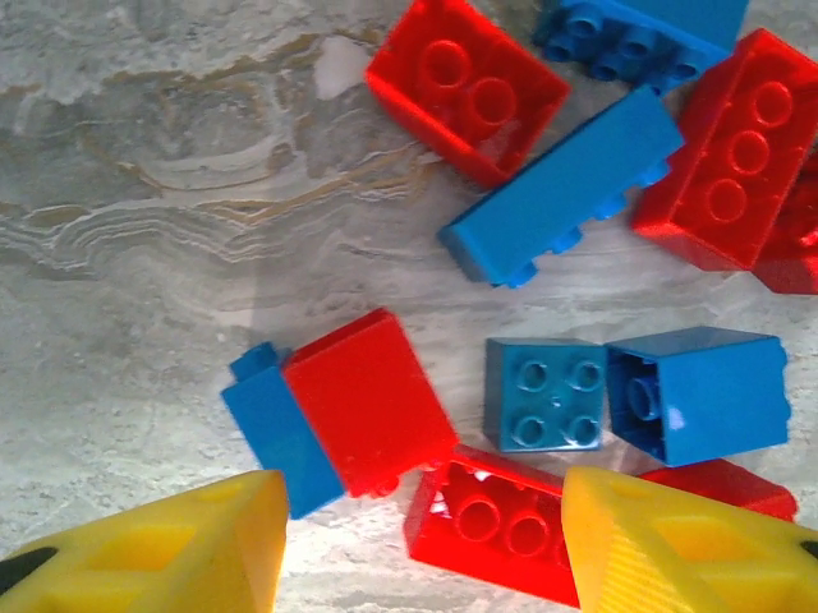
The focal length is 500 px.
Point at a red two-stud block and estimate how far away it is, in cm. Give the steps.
Location: (450, 75)
Edge pixels: (392, 31), (535, 142)
Size in the image = √((535 - 392)² + (142 - 31)²) = 181 px
True size ≈ 4.7 cm
Distance = focal length × true size / size in the image = 500 × 4.7 / 181 = 13.0 cm
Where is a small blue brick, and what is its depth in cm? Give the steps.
Location: (543, 382)
Edge pixels: (486, 394), (603, 397)
Size in the image = √((603 - 486)² + (397 - 394)²) = 117 px
True size ≈ 3.4 cm
Distance = focal length × true size / size in the image = 500 × 3.4 / 117 = 14.5 cm
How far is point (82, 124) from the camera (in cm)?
14.2
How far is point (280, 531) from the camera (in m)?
0.090
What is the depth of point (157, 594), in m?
0.054
